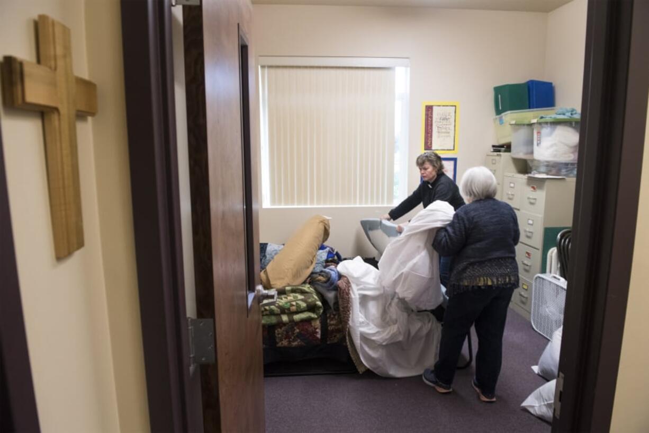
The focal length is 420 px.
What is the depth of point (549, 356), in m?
2.527
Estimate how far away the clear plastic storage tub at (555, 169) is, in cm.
337.3
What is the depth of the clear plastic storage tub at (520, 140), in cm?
363.3
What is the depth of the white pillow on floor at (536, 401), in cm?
227.1
